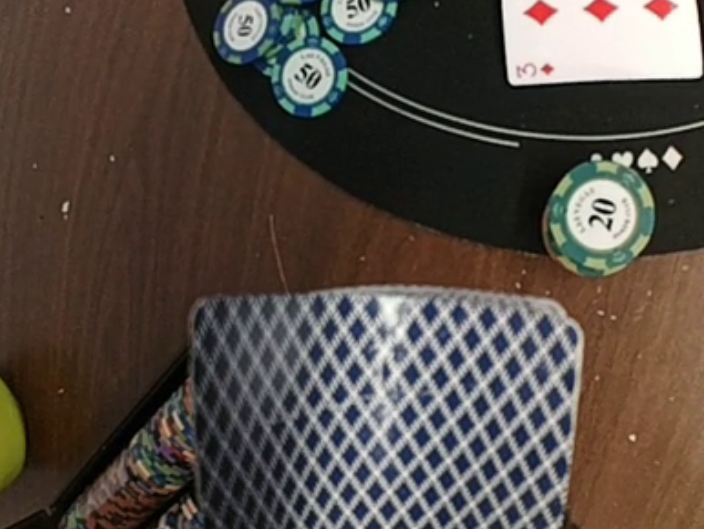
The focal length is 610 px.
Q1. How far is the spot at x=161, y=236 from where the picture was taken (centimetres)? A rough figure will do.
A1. 34 centimetres, roughly.

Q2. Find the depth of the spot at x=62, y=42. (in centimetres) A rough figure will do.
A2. Depth: 38 centimetres.

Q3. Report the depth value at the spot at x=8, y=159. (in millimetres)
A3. Roughly 407 millimetres from the viewpoint.

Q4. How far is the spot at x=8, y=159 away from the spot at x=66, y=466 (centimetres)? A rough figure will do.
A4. Best guess: 23 centimetres.

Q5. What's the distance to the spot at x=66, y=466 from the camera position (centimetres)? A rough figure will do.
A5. It's 40 centimetres away.

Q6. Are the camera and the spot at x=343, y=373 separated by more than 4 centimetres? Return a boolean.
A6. true

